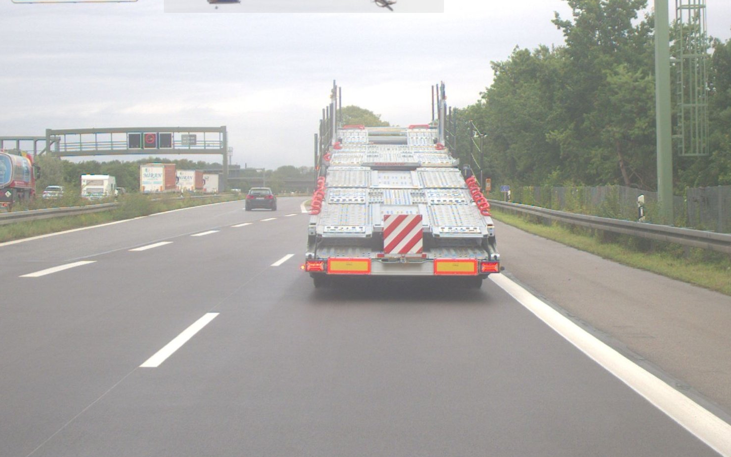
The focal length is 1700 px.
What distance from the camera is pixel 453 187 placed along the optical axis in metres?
26.2

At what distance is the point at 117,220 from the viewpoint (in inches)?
2534

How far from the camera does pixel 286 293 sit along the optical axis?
21209 millimetres

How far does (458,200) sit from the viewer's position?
81.3 ft

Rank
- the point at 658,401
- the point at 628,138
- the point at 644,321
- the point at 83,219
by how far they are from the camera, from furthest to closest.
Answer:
1. the point at 628,138
2. the point at 83,219
3. the point at 644,321
4. the point at 658,401

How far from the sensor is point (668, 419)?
36.2 feet

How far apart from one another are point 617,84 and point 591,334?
6349cm

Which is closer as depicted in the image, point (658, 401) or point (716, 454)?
point (716, 454)

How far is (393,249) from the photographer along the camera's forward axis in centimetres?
2108

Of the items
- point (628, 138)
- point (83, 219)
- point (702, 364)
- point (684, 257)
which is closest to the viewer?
point (702, 364)

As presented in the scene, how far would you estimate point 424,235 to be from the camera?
21.0 m

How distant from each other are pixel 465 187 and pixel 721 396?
1393cm

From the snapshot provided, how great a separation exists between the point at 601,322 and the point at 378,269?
3.44m

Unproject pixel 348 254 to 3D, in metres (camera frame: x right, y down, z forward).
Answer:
(-0.21, 0.33, 21.35)

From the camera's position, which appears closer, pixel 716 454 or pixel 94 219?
pixel 716 454

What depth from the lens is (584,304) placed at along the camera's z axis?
21.4 meters

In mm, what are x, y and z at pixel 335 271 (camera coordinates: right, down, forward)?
(-366, 540, 21278)

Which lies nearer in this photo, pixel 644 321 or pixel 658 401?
pixel 658 401

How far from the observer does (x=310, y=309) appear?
66.1 feet

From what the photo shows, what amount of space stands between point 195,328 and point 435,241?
4562 mm

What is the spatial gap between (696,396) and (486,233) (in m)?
9.13

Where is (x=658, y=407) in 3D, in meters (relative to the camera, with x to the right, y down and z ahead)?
(1.99, 1.20, 11.53)

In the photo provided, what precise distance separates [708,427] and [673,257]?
2249 cm
